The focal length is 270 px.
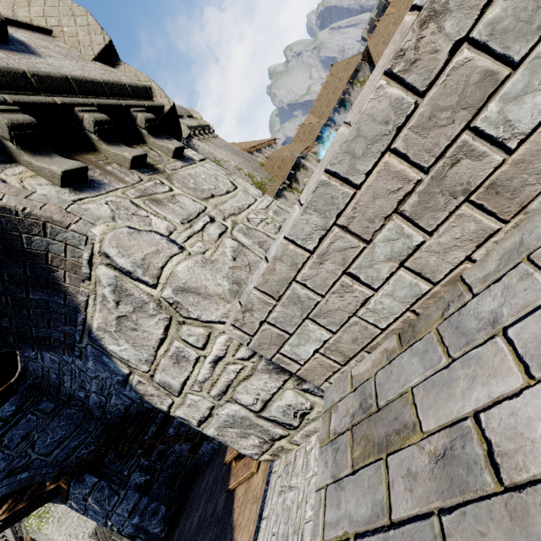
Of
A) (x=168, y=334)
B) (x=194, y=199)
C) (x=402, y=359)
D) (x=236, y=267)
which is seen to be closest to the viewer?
(x=402, y=359)

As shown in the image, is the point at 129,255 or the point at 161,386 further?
the point at 161,386

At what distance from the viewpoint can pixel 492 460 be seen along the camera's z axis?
945 millimetres

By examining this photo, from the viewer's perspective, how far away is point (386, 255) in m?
1.61

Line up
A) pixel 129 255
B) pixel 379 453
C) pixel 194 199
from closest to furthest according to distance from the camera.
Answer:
pixel 379 453 < pixel 129 255 < pixel 194 199

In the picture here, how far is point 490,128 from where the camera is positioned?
121 centimetres

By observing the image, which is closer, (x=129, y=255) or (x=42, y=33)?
(x=129, y=255)

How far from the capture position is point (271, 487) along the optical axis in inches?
131

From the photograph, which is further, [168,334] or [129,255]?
[168,334]

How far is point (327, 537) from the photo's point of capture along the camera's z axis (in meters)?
1.45

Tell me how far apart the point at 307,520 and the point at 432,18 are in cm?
348

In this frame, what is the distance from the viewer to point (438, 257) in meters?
1.54

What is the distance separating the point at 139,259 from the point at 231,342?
113 centimetres

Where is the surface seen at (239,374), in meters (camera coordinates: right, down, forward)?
(-0.32, 1.09, 2.82)

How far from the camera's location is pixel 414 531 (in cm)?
104

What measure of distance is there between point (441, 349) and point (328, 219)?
0.93 meters

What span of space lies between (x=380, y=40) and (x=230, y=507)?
4710 cm

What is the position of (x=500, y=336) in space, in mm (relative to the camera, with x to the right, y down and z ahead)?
(1002, 286, 1181)

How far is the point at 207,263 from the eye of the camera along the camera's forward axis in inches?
101

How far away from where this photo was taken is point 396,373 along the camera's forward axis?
1620 mm

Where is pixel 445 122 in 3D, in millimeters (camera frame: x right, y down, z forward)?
(798, -679, 1237)

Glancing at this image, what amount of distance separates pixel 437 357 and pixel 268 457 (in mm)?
3063

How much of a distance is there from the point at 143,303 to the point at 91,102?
2.86 metres
